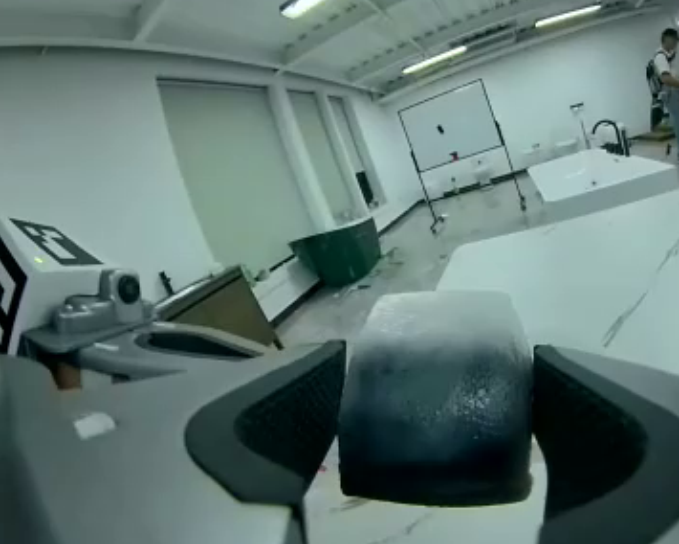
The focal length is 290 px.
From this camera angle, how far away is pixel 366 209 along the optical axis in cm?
481.4

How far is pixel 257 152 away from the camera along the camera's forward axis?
3.427 metres

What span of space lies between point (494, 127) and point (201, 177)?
3330 millimetres

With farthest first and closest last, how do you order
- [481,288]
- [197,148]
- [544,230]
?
[197,148] → [544,230] → [481,288]

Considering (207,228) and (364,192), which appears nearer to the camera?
(207,228)

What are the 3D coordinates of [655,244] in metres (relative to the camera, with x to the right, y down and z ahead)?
(0.515, -0.017, 0.297)

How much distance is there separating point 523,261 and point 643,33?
6114 millimetres

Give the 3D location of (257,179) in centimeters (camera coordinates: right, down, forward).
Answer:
(-100.1, -104.2, 342.0)

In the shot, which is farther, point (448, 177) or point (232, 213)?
point (448, 177)

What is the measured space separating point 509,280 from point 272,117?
3.964m

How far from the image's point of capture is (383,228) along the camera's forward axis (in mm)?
5092

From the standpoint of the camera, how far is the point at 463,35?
3.173 metres

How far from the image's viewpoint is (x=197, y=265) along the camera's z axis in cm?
255.4

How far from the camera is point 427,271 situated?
9.133ft

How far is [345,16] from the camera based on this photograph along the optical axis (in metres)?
2.597

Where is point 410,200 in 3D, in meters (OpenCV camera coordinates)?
(1.282, -1.333, 5.223)

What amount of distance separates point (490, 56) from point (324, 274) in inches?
173.39

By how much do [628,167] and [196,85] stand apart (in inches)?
158.69

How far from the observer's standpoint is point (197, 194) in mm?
2837

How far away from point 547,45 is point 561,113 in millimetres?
1293

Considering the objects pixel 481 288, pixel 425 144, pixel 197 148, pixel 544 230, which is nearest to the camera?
pixel 481 288

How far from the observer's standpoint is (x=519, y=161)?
161.68 inches
